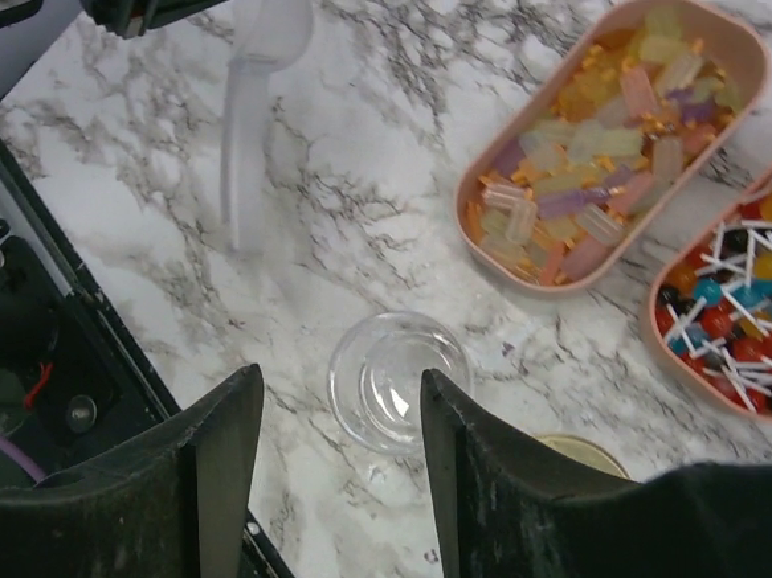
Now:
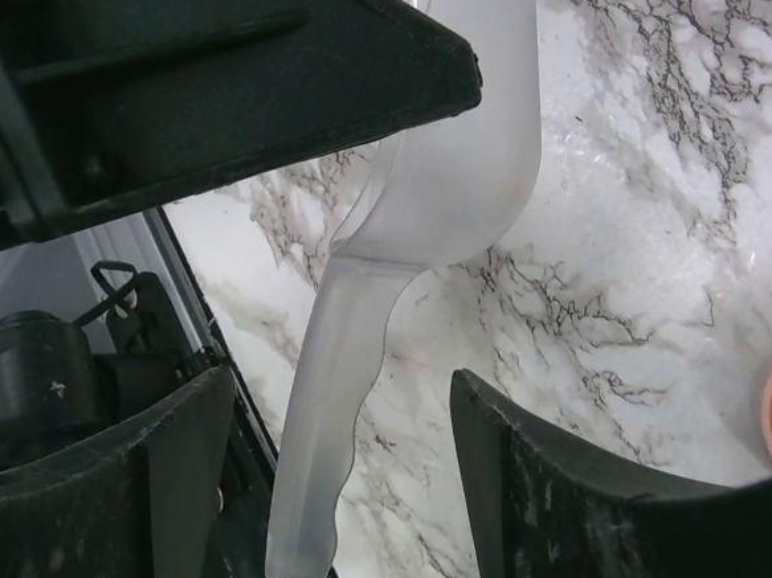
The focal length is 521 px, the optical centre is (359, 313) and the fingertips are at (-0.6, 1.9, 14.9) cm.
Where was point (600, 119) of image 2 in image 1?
[364, 84]
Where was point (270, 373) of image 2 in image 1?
[138, 296]
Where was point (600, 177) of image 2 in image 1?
[367, 117]
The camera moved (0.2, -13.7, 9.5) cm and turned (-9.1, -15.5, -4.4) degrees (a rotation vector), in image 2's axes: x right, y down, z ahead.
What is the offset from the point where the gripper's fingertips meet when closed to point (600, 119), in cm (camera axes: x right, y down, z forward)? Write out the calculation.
Match in image 1: (364, 84)
Lens distortion: small
With the camera's turn undone = (364, 84) rotated by (9.1, 15.5, 4.4) degrees = (540, -31)
Shift in y = -31 − 119 = -150 px
Pixels from centre = -31 − 313 = -344 px
Depth = (focal length × move down − pixels from centre × move ahead) ÷ shift = (521 × (-13.7) − (-344) × 9.5) ÷ (-150) = (-7137.7 − (-3268)) ÷ (-150) = -3869.7 ÷ (-150) = 25.8 cm
Right of the camera ≈ 12.1 cm
Down from the camera ≈ -9.7 cm
From the fingertips = (right, down, depth) − fingertips = (12.1, -9.7, 25.8) − (-0.6, 1.9, 14.9) = (12.7, -11.6, 10.9) cm
Between the fingers? no
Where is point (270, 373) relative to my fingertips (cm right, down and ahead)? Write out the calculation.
Match in image 1: (138, 296)
Lens distortion: small
With the camera's turn undone = (138, 296) rotated by (9.1, 15.5, 4.4) degrees = (293, 205)
Shift in y = 205 − 373 = -168 px
Pixels from centre = 205 − 313 = -108 px
Depth = (focal length × move down − pixels from centre × move ahead) ÷ shift = (521 × (-13.7) − (-108) × 9.5) ÷ (-168) = (-7137.7 − (-1026)) ÷ (-168) = -6111.7 ÷ (-168) = 36.4 cm
Right of the camera = (x − centre x) × depth ÷ focal length = (270 − 359) × 36.4 ÷ 521 = -6.2 cm
Down from the camera = (y − centre y) × depth ÷ focal length = (373 − 313) × 36.4 ÷ 521 = 4.2 cm
From the fingertips = (right, down, depth) − fingertips = (-6.2, 4.2, 36.4) − (-0.6, 1.9, 14.9) = (-5.6, 2.3, 21.5) cm
Between the fingers? no
